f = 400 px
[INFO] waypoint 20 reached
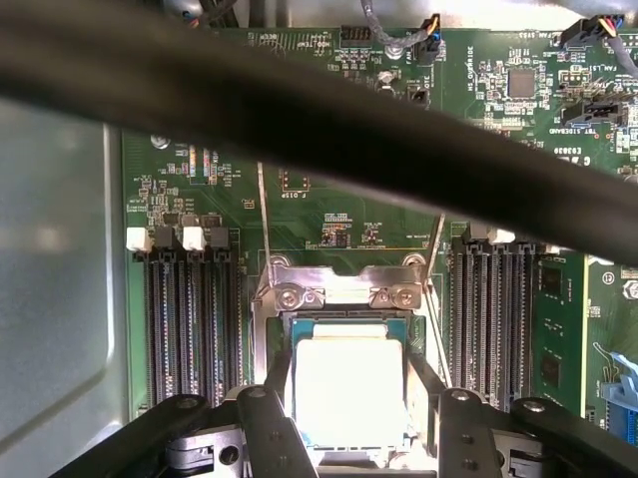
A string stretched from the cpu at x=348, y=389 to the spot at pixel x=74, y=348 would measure 0.097 m.
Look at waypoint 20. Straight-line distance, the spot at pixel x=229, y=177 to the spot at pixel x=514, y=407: 0.125 m.
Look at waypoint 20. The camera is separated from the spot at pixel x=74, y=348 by 0.130 m.
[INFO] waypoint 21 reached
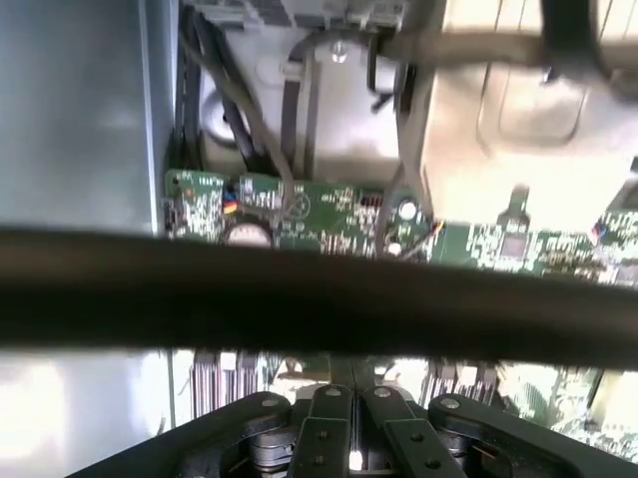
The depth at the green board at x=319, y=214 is 0.179 m.
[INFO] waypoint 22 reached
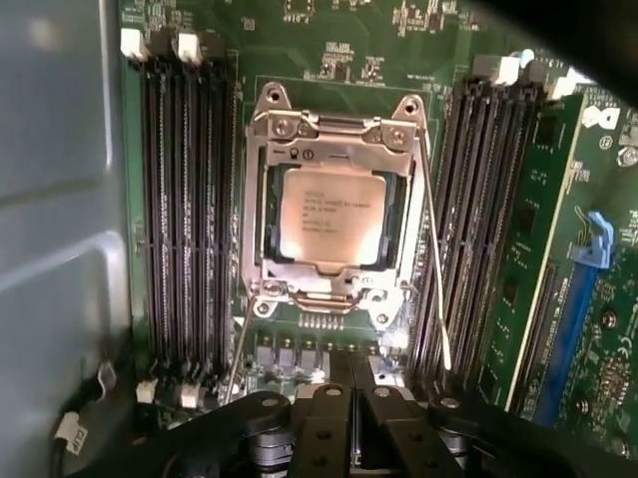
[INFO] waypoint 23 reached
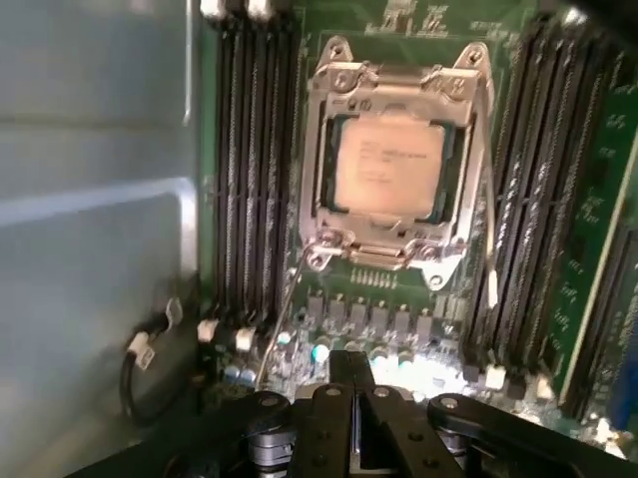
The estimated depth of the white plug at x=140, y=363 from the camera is 0.167 m.
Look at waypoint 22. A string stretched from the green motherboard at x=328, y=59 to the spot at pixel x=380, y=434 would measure 0.133 m.
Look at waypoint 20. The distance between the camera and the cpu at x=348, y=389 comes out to 0.150 m.
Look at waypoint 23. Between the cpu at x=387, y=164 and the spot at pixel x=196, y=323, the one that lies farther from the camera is the spot at pixel x=196, y=323.
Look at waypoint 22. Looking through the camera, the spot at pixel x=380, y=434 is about 0.093 m away.
